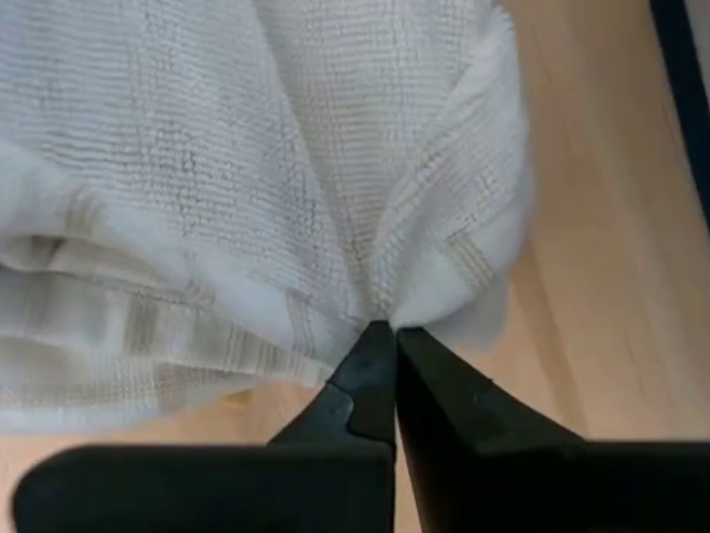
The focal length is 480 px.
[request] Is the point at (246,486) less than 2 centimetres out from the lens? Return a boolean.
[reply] false
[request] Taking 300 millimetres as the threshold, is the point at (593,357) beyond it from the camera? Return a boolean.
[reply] false
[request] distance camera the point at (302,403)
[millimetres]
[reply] 169
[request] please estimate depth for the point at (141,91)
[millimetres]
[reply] 115
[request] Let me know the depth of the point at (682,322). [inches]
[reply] 7.1
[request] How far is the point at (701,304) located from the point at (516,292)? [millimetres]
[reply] 71
